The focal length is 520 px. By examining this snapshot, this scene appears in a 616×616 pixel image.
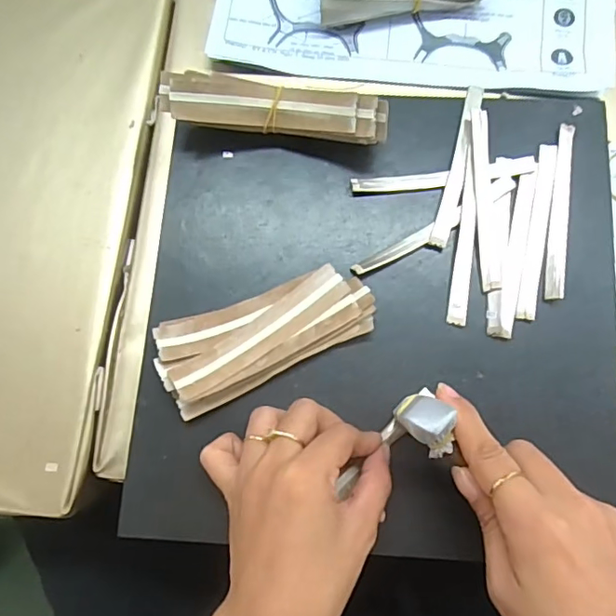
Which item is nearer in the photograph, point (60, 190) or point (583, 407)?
point (583, 407)

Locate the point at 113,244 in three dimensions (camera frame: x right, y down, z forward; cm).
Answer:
(-14.0, -4.6, 37.5)

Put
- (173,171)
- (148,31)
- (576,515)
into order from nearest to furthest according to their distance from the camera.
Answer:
1. (576,515)
2. (173,171)
3. (148,31)

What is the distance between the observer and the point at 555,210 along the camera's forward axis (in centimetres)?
34.6

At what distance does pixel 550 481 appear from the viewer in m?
0.253

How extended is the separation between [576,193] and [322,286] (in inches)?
7.18

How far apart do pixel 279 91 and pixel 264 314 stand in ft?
0.478

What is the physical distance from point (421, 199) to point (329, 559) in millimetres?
229

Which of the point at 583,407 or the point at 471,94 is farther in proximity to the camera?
the point at 471,94

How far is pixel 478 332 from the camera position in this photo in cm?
33.2

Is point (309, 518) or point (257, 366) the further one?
point (257, 366)

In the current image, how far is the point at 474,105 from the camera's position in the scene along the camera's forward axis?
35.6 cm

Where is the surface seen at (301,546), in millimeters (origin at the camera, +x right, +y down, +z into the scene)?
(-3, 111, 241)

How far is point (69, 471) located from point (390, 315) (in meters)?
0.231

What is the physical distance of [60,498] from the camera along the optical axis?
0.332 metres

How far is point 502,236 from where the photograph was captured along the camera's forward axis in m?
0.342

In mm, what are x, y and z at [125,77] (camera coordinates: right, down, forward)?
(-140, -176, 398)

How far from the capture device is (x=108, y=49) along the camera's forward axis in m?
0.404

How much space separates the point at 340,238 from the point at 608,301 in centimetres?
17.7

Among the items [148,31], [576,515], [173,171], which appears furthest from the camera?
[148,31]

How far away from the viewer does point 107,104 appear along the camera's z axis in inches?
15.42

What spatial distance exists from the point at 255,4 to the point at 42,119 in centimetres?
18.7

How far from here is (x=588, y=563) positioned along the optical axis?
0.223 meters
